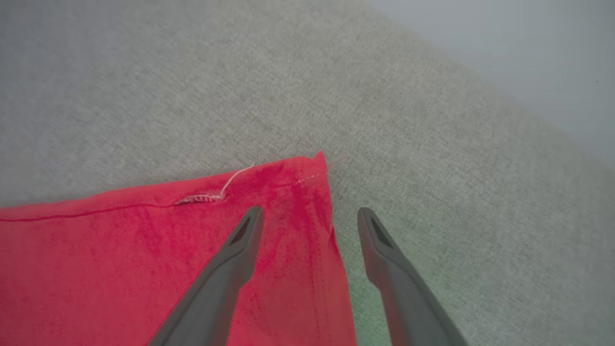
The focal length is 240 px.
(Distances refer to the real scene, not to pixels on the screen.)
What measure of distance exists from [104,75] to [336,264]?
0.183 metres

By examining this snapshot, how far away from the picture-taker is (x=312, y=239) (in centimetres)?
12.5

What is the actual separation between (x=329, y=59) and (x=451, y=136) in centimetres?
9.6

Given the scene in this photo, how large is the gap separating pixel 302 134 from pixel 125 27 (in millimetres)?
146

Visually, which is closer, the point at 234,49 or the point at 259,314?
the point at 259,314

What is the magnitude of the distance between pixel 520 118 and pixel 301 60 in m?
0.162

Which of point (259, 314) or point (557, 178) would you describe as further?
point (557, 178)

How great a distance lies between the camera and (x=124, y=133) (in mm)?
136

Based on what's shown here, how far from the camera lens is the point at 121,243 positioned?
120mm

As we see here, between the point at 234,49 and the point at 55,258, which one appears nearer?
the point at 55,258

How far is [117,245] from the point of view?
120mm

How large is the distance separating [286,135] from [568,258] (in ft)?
0.633

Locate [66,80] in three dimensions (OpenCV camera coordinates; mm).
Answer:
(-155, -60, 144)

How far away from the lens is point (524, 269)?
13.6 cm

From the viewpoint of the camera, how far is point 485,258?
135 millimetres

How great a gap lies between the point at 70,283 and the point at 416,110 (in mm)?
220

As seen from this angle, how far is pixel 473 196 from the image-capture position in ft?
0.472

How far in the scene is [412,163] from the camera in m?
0.145

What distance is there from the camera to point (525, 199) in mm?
148

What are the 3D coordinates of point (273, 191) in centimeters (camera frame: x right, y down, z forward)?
(-1.8, 1.0, 12.9)

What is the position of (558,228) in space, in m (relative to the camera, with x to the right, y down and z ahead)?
(0.161, 0.036, 0.145)
